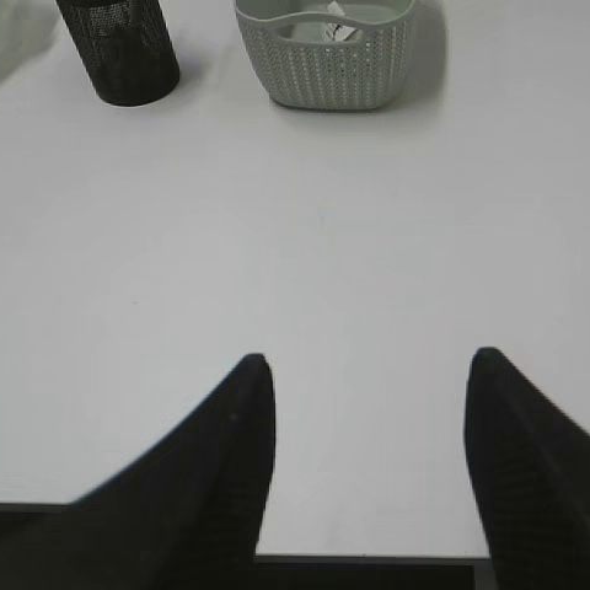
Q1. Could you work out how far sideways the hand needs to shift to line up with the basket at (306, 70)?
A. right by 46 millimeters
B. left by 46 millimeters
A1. B

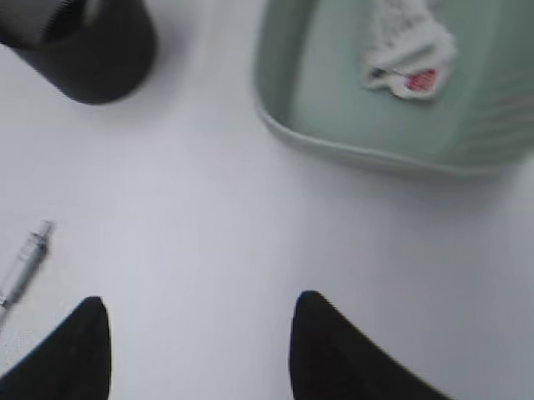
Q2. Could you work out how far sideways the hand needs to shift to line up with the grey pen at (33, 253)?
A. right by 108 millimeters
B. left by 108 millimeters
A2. B

